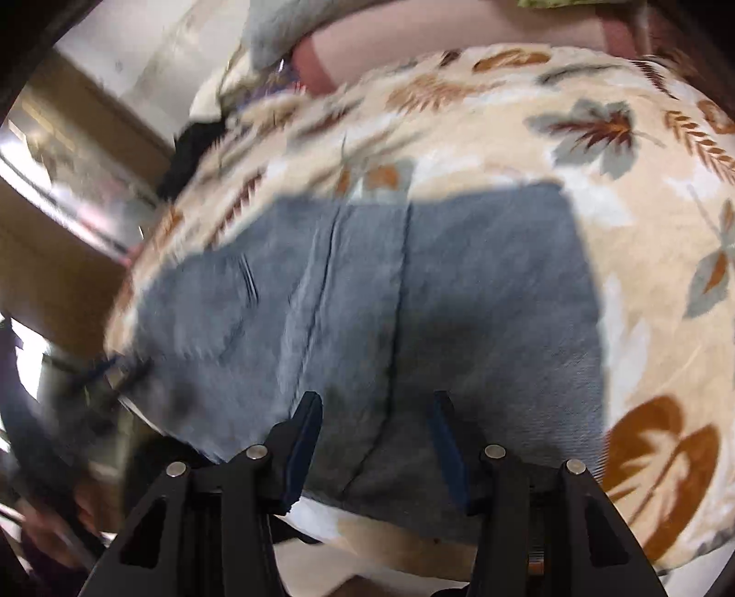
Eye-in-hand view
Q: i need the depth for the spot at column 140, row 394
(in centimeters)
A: 20.6 centimeters
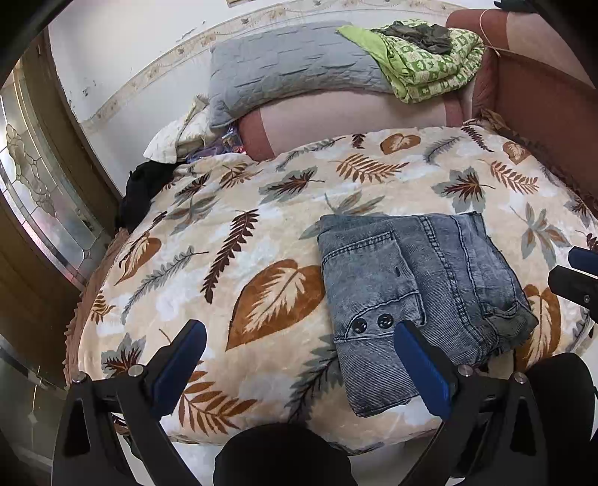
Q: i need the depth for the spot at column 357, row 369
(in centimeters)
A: 17.9 centimeters
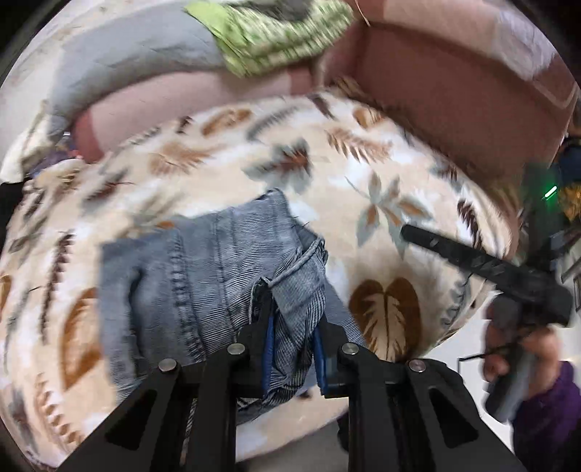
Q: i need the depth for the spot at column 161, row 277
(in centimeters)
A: 15.3 centimeters
